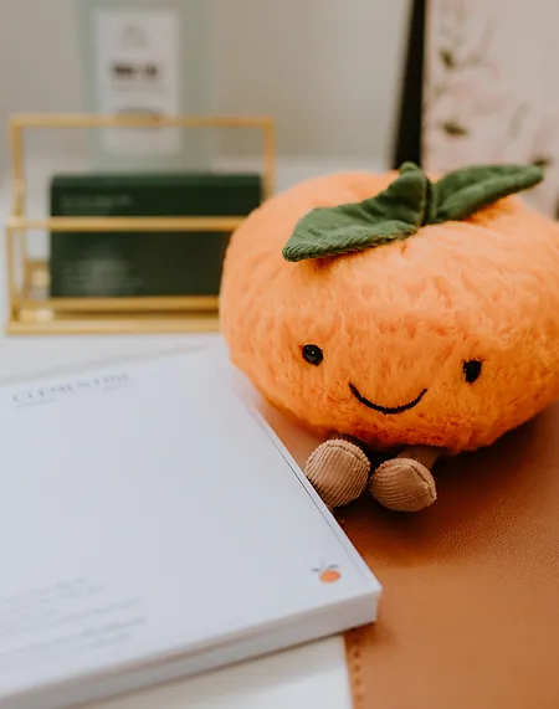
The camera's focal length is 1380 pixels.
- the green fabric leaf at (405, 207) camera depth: 47.0 centimetres.
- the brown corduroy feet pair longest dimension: 4.2 centimetres.
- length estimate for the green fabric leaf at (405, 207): 9.2 centimetres.
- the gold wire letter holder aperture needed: 11.2 centimetres.
